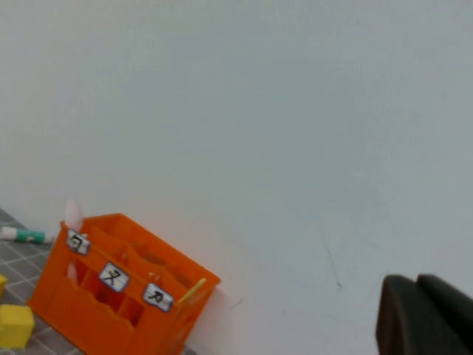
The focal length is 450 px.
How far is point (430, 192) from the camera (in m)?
0.57
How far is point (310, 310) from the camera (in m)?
0.64
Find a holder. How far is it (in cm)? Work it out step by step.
Location: (111, 295)
Edges: (49, 255), (190, 330)
Span in the image = sqrt((190 - 49)**2 + (330 - 255)**2) = 160 px
True span ~ 21.5 cm
Distance = focal length * true span / span in the image = 450 * 21.5 / 160 = 60.5 cm
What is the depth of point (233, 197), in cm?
65.5
